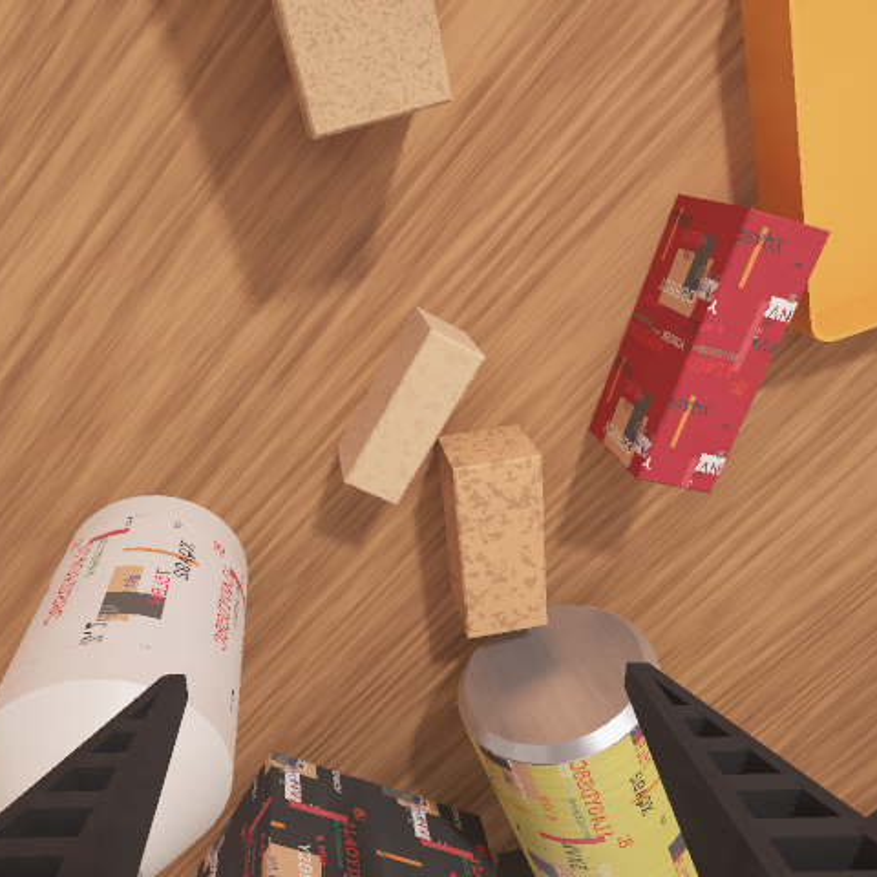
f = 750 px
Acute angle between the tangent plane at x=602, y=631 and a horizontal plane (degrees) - 90 deg
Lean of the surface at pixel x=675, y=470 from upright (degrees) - 90 deg
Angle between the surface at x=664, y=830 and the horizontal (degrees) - 24 deg
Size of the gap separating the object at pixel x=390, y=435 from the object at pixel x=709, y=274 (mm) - 57 mm
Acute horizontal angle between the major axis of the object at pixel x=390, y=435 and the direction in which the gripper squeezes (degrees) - 60 deg
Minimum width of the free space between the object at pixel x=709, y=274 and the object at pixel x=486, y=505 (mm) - 26 mm
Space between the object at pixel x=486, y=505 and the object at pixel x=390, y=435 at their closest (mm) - 11 mm
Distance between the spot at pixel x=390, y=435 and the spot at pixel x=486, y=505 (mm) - 44 mm
